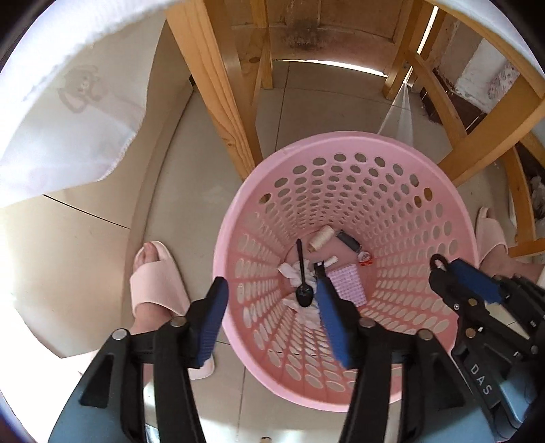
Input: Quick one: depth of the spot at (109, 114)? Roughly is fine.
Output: It's about 0.11 m away.
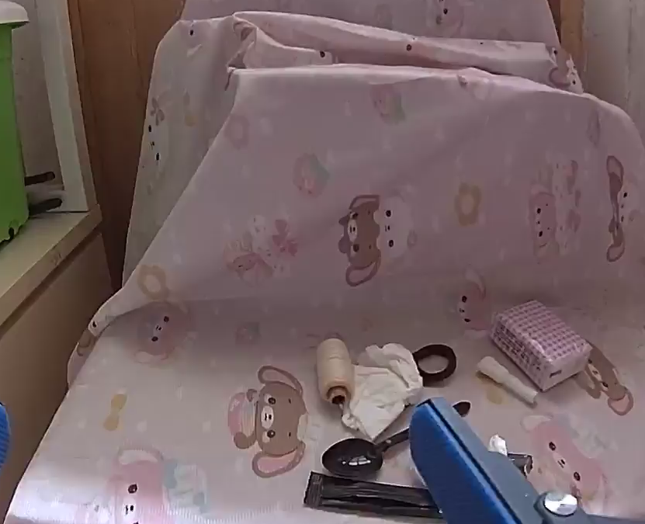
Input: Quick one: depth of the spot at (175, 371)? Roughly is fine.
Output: It's about 0.33 m away.
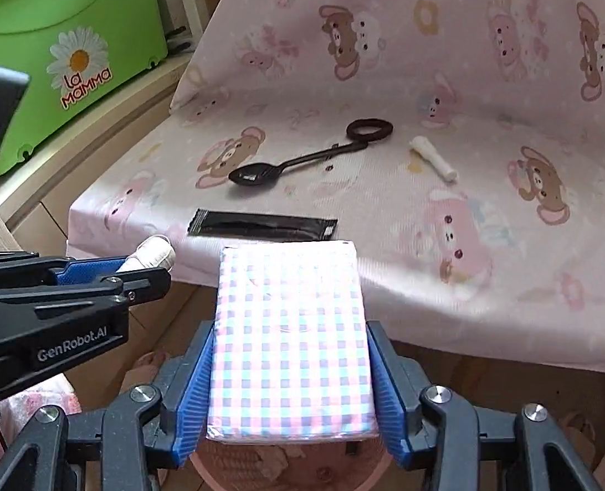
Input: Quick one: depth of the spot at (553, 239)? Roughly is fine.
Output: It's about 0.18 m away.
